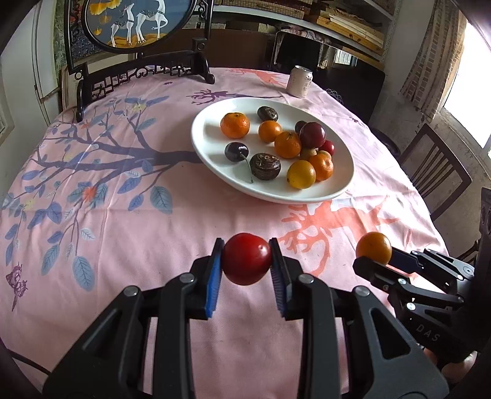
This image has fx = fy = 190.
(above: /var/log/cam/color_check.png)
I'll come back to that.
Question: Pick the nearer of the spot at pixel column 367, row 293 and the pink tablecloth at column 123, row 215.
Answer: the spot at pixel column 367, row 293

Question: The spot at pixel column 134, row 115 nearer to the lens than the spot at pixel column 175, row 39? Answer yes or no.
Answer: yes

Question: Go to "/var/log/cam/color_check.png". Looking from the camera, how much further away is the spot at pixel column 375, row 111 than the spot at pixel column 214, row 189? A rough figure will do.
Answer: 101 cm

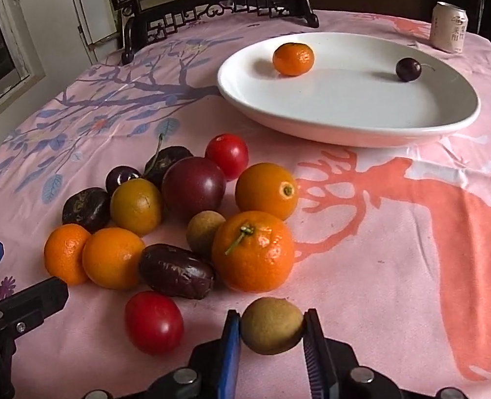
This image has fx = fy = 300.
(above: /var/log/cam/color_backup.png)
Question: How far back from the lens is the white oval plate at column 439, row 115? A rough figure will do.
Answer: 23 cm

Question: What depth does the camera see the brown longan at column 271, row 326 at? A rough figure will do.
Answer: 10 cm

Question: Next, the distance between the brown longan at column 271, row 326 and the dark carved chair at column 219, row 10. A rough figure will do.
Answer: 64 cm

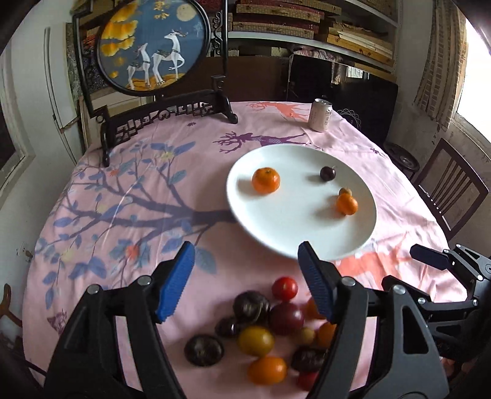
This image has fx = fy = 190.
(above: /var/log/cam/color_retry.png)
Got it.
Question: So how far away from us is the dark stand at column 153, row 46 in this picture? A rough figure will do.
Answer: 31 cm

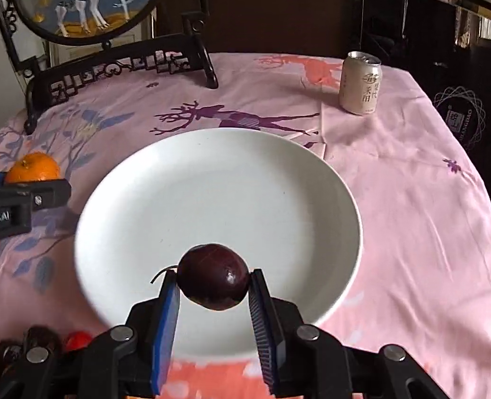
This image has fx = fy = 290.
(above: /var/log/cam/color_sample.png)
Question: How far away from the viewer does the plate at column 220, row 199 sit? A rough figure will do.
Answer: 30 cm

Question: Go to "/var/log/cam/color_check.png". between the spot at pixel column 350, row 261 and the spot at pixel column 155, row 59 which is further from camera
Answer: the spot at pixel column 155, row 59

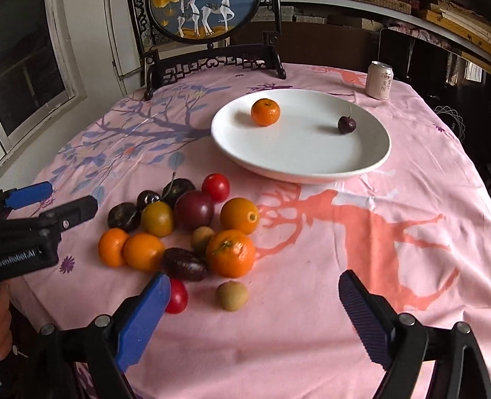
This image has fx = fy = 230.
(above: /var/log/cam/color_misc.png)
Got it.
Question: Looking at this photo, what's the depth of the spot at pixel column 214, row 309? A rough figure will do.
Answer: 17 cm

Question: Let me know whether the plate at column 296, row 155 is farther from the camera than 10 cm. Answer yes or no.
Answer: yes

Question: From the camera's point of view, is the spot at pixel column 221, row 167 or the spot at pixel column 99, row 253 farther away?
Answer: the spot at pixel column 221, row 167

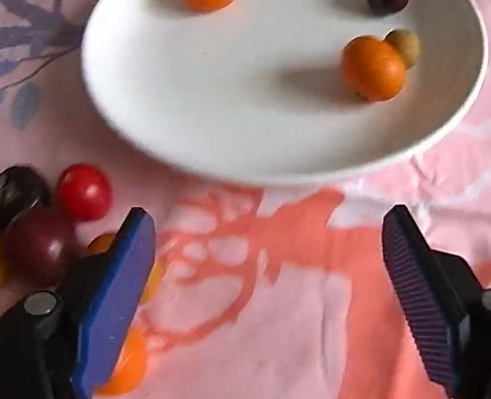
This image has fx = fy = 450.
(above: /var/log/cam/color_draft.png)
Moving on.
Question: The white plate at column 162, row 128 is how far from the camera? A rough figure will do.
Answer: 25 cm

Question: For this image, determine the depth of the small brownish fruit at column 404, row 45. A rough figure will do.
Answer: 24 cm

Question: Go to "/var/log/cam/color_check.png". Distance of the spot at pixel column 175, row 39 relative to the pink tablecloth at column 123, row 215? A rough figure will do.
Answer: 117 cm

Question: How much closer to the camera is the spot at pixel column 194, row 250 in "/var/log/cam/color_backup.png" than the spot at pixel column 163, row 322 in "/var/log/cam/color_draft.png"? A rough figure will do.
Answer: 4 cm

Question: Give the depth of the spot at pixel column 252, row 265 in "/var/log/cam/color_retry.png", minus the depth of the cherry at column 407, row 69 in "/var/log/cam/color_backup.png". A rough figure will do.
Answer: -4 cm

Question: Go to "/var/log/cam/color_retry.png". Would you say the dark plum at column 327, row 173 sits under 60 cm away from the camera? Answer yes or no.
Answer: yes

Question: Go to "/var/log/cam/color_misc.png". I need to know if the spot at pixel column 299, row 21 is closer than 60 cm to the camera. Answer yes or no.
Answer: no

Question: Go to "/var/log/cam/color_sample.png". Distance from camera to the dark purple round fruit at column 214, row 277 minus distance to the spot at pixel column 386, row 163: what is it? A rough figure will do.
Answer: -23 cm

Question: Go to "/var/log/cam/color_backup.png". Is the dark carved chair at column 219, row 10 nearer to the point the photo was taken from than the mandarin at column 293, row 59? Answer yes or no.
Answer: no

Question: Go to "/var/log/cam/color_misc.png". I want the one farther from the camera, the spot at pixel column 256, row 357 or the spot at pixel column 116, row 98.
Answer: the spot at pixel column 116, row 98

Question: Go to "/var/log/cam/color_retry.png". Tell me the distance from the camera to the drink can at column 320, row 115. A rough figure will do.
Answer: 47 cm

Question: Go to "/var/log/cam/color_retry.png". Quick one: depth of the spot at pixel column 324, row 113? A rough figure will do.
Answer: 46 cm

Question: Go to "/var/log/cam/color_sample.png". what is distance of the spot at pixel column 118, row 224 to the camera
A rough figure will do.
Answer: 27 cm

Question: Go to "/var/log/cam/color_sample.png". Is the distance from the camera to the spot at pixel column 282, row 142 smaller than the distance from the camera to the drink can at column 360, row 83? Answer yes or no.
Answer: yes

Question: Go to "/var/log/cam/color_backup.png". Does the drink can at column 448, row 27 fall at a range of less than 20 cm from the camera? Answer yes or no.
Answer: no

